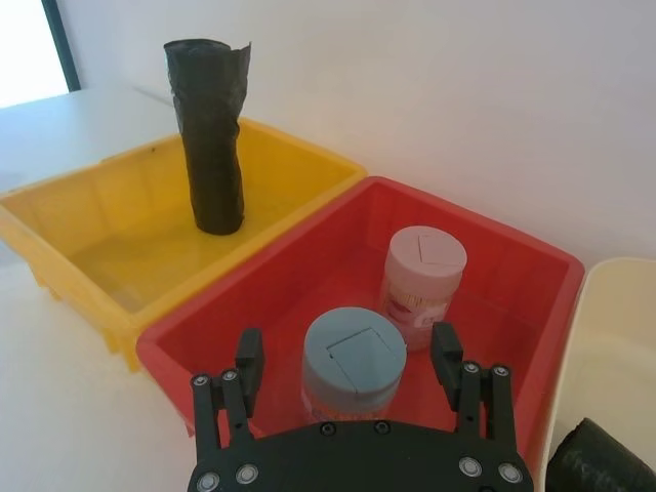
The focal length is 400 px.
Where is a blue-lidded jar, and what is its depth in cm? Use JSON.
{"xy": [353, 354], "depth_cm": 18.8}
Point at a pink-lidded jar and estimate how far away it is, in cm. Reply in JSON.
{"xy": [422, 272], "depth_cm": 24.0}
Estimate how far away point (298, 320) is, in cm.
30.6
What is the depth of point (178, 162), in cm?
38.2
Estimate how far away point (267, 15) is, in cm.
41.0
